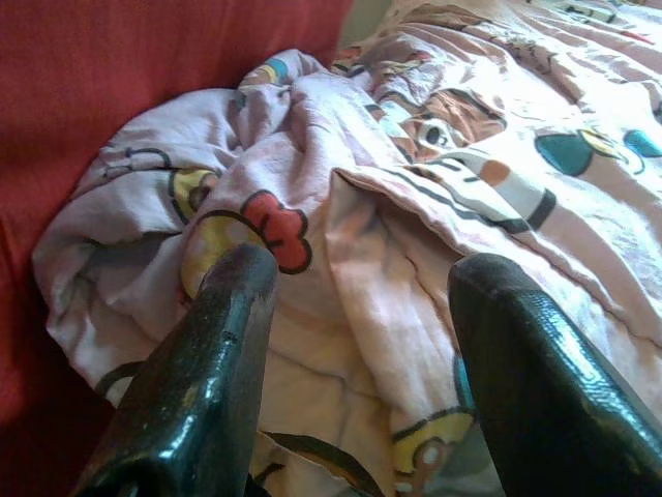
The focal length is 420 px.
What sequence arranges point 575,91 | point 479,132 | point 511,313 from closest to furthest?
point 511,313, point 479,132, point 575,91

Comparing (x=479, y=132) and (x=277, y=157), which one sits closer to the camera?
(x=277, y=157)

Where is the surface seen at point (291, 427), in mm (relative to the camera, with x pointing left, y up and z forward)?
(24, -104, 240)

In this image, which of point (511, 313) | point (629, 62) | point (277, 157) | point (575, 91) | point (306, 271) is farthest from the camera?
point (629, 62)

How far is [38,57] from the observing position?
20.7cm

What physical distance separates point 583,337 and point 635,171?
403mm

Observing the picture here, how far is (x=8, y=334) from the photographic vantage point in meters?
0.259

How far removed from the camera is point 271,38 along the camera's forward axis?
0.456 m

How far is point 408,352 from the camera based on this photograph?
22.0cm

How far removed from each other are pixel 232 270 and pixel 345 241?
0.162 meters

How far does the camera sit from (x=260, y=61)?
47.0 cm

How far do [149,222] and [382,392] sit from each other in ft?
0.599

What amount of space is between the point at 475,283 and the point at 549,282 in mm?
202

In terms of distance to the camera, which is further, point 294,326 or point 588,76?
point 588,76

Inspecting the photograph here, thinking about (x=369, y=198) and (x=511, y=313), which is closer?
(x=511, y=313)

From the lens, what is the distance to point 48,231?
27.1 centimetres

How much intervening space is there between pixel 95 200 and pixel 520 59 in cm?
64.8

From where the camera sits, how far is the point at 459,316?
0.324 feet

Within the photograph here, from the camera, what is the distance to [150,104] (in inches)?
13.23

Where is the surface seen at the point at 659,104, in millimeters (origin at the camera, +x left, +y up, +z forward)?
(-392, 172, 493)

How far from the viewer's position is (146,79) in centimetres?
31.0

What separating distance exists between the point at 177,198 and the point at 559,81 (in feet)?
1.848

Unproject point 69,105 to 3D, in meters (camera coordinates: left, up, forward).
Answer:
(0.154, 0.084, 0.243)
